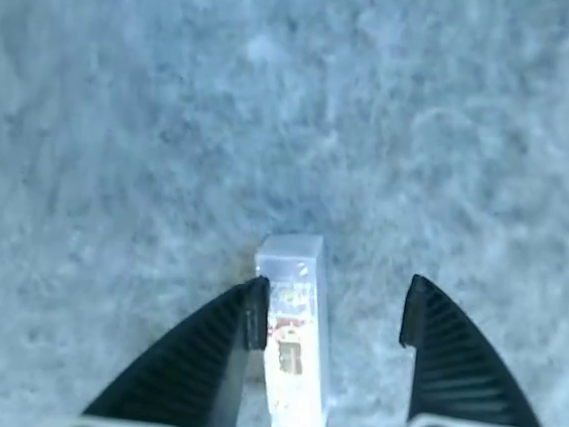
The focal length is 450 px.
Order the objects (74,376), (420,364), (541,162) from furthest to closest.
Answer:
(74,376) > (541,162) > (420,364)

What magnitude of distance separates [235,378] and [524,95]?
9.4 cm

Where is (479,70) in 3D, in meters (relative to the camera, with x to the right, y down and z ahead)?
(0.046, -0.034, 0.105)

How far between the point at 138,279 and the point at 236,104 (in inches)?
2.32

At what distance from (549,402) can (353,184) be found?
9.9cm

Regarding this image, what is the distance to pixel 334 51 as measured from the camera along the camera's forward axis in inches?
4.14

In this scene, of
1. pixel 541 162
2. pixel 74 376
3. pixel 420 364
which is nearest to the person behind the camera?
pixel 420 364

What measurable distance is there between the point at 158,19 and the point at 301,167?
4.8cm

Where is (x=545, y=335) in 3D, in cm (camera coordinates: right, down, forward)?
(7.8, 3.7, 13.4)

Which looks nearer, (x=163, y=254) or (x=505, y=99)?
(x=505, y=99)

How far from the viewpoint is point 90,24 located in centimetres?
10.6

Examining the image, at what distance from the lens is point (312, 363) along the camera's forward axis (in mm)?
122

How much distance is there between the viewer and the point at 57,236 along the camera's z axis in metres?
0.129

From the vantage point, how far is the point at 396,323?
5.32 inches

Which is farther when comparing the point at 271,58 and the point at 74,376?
the point at 74,376

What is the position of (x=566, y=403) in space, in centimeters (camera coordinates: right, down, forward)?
(9.1, 6.1, 14.4)

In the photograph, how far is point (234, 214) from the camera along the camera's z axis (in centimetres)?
12.3

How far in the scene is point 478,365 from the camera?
0.293ft

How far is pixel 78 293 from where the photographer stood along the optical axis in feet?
0.448

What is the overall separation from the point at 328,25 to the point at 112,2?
4.9 cm

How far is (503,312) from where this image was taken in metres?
0.132

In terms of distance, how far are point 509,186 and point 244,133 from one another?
7.0cm

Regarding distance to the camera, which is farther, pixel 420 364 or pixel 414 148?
pixel 414 148
